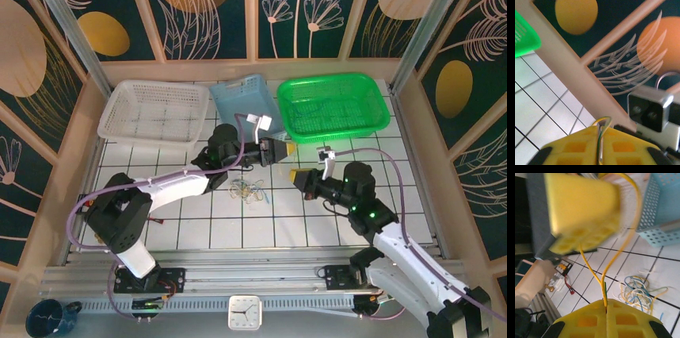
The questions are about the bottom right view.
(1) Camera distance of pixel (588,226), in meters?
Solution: Close to 0.076 meters.
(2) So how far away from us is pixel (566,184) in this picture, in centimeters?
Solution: Around 7.0 centimeters.
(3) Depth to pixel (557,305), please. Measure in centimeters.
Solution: 54.4 centimeters or so.
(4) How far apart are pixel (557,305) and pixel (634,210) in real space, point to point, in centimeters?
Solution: Approximately 48.1 centimeters.
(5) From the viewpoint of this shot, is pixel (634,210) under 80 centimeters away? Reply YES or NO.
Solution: YES
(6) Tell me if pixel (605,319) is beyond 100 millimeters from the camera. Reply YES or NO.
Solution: NO
